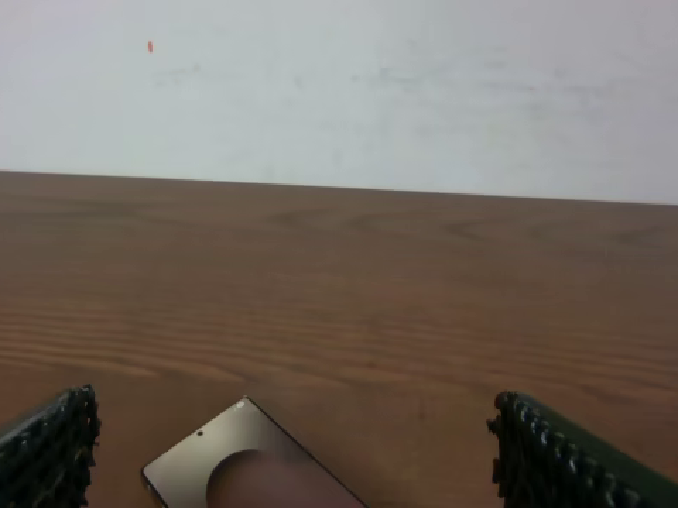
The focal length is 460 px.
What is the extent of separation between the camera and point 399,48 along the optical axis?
0.53m

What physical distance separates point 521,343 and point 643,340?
10.7 centimetres

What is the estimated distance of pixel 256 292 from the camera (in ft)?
1.33

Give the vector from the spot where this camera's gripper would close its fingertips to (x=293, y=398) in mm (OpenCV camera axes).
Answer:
(-24, 65, 215)

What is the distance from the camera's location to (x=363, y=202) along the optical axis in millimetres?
587

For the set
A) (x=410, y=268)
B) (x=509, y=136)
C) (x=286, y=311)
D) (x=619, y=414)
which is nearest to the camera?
(x=619, y=414)

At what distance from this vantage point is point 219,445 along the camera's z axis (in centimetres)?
26.2

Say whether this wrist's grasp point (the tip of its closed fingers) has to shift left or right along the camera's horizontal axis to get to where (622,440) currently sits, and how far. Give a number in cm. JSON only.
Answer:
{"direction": "right", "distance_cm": 19.0}

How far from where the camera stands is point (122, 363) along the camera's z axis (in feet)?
1.05

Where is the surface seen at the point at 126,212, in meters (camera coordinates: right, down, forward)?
(-0.246, -0.048, 0.514)

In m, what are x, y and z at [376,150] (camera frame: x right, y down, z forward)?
(0.046, -0.132, 0.592)

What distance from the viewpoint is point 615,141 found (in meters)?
0.61

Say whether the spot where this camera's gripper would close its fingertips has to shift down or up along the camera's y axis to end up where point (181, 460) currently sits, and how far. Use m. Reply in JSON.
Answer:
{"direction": "down", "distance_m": 0.083}

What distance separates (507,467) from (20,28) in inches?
25.19

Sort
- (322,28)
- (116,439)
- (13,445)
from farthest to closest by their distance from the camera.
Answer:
(322,28), (116,439), (13,445)

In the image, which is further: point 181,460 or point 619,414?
point 619,414

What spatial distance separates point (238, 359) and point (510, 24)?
47.0cm

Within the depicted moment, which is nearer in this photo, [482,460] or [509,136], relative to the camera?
[482,460]

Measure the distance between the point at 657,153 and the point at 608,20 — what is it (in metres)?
0.19

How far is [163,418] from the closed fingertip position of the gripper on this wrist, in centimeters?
22.8

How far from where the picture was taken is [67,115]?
1.790 feet

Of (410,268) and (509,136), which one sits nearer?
(410,268)

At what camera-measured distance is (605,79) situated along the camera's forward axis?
567 mm

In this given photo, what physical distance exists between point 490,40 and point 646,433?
42.5 cm

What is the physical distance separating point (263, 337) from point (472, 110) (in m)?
0.39

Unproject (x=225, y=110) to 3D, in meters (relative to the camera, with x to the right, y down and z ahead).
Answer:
(-0.140, -0.175, 0.554)

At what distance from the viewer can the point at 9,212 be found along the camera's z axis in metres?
0.49
